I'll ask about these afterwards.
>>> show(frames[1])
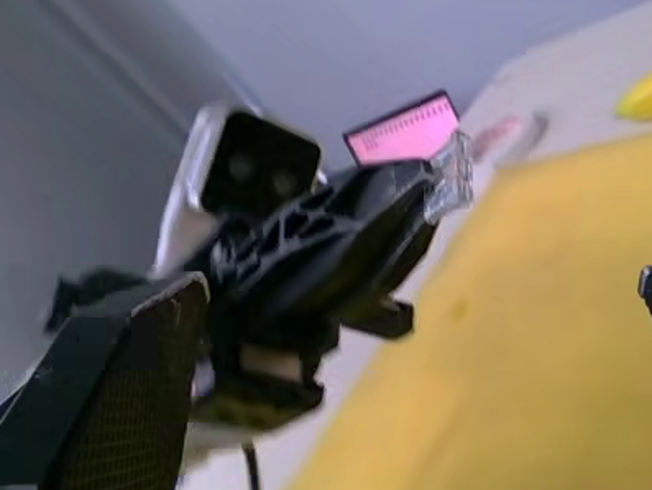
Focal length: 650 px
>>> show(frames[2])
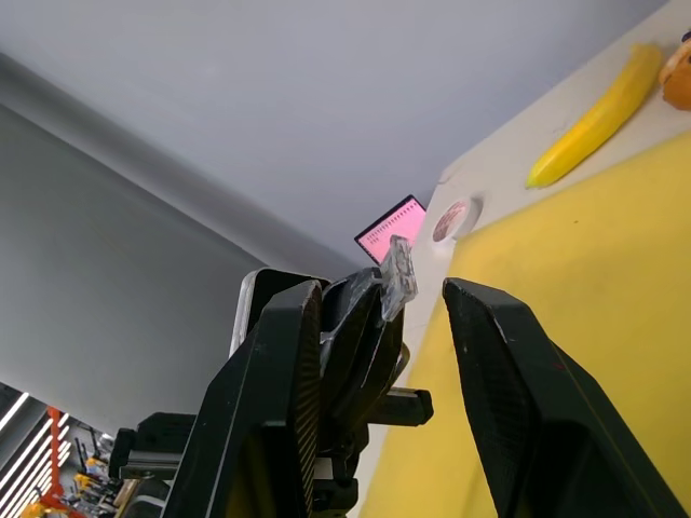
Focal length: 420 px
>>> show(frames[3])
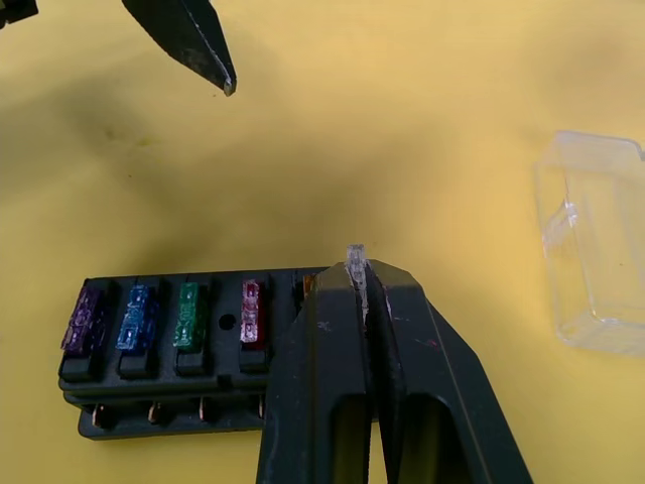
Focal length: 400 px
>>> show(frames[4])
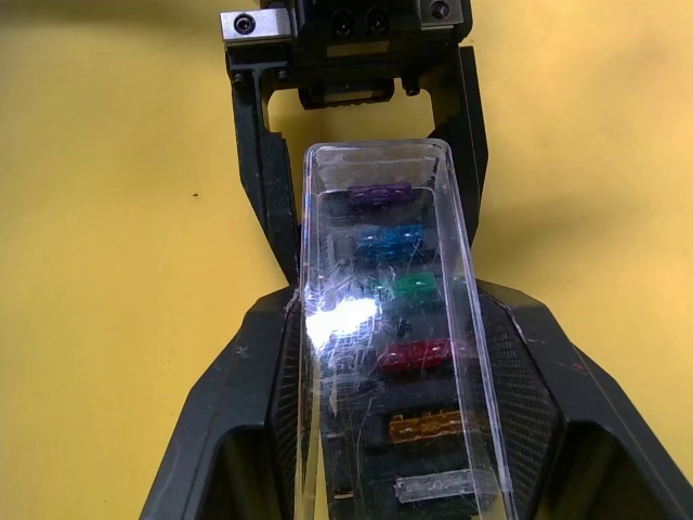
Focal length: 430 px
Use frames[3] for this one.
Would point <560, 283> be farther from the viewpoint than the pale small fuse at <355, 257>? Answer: yep
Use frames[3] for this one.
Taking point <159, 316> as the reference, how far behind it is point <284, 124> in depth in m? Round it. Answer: around 0.08 metres
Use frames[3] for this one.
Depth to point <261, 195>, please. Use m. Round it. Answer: around 0.18 metres
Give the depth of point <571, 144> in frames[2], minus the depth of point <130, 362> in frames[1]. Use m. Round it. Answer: 0.40 metres
